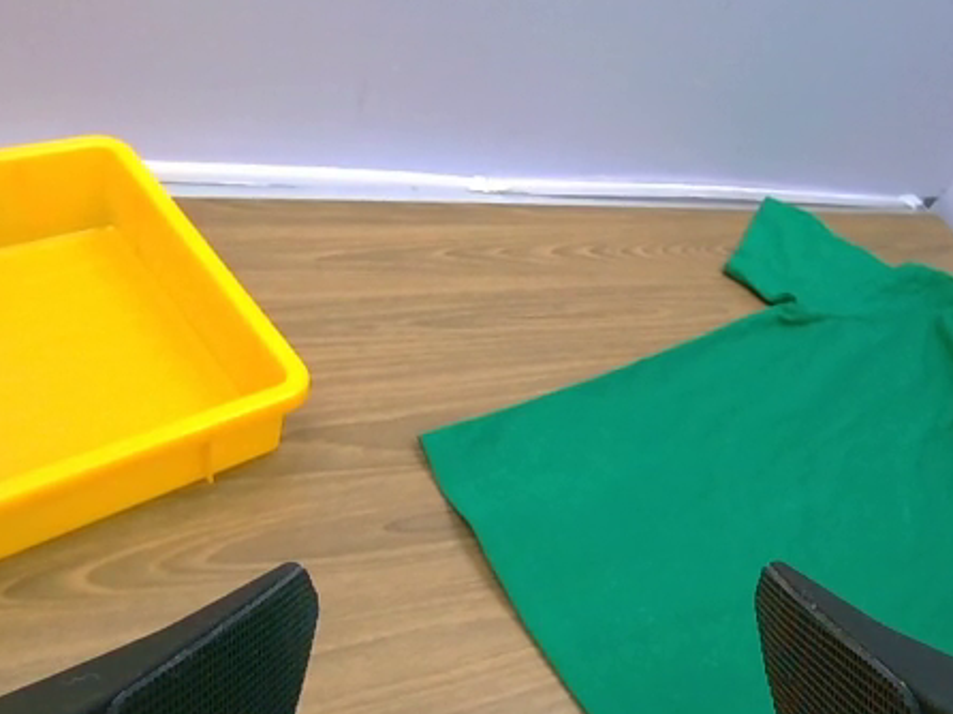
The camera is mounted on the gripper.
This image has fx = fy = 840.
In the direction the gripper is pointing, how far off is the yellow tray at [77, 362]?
11.0 in
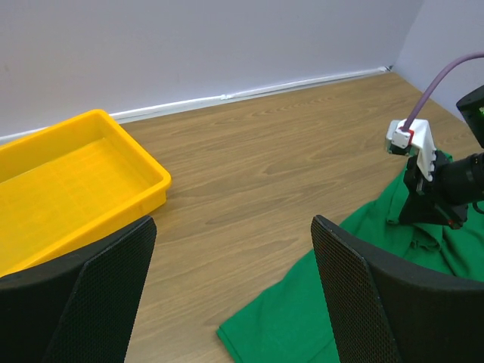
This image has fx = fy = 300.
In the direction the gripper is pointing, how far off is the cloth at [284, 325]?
0.8 in
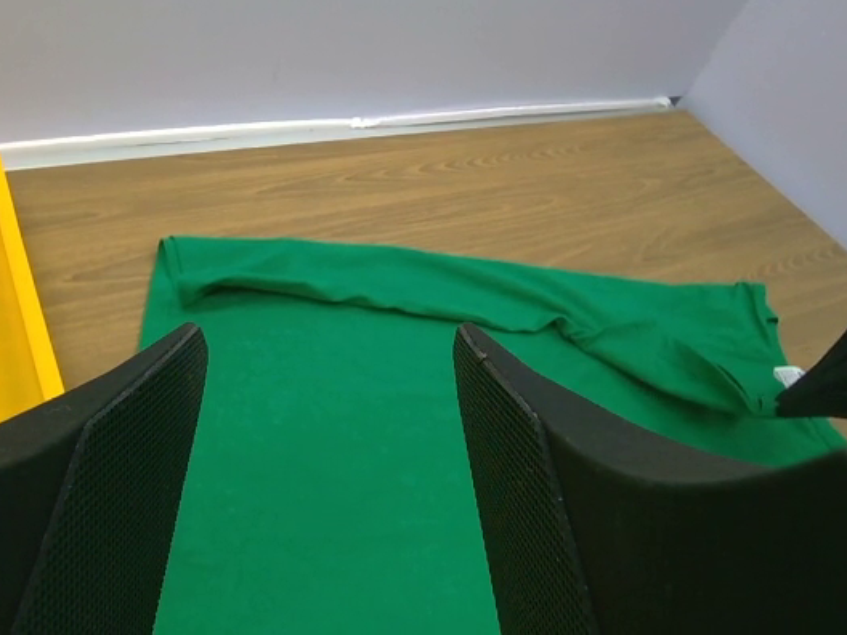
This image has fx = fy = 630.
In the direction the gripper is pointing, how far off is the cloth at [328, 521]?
1.8 in
